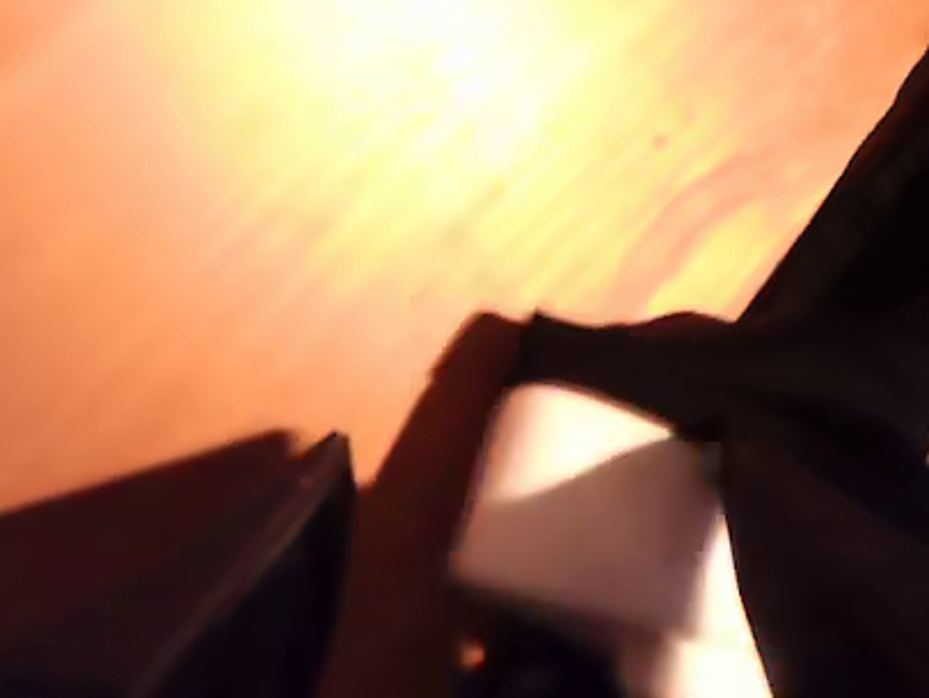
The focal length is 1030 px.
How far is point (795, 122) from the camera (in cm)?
17.8
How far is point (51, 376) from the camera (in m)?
0.133
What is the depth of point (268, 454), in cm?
14.5
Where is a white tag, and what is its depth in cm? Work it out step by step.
Pixel: (609, 552)
Edges: (597, 644), (703, 459)
Size in pixels = √((703 - 597)² + (644 - 459)²) = 213 px
True size ≈ 2.8 cm
Distance = focal length × true size / size in pixels = 1030 × 2.8 / 213 = 13.5 cm
